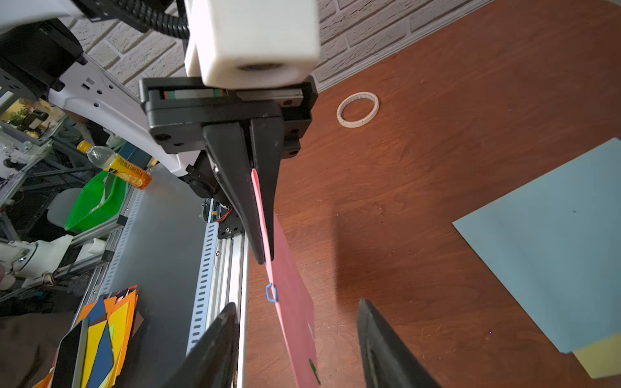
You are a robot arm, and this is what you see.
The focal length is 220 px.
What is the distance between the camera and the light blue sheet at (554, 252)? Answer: 9.7in.
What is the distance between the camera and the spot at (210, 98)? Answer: 5.0in.
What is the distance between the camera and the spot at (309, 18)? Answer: 2.3in.
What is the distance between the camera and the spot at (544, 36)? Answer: 14.5in.
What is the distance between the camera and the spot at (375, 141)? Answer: 16.7in.
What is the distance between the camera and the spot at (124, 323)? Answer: 18.4in.
